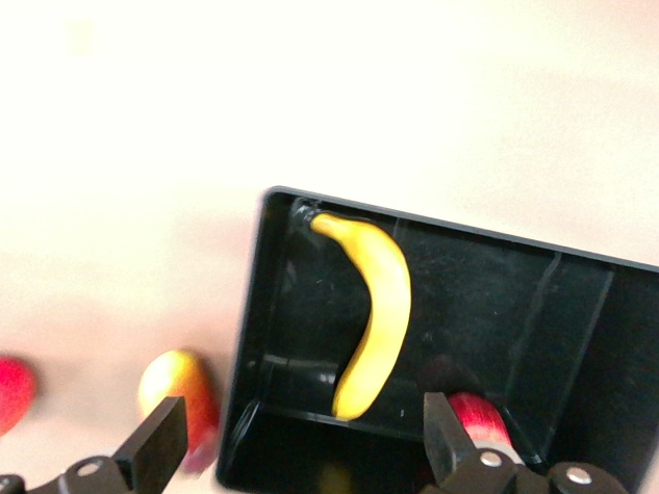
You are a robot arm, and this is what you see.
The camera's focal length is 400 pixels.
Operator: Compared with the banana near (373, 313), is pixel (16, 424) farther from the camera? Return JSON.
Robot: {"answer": true}
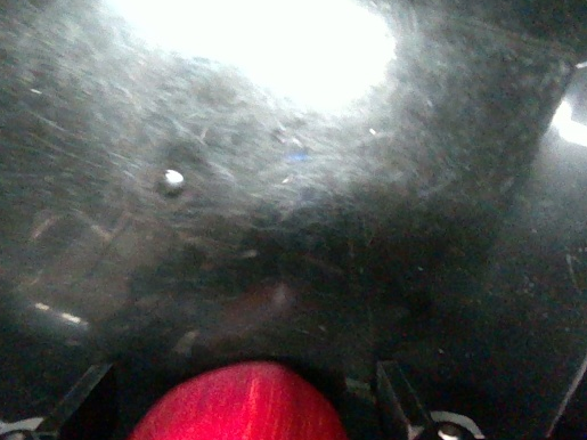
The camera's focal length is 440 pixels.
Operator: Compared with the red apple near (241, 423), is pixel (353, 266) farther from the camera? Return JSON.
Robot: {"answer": true}
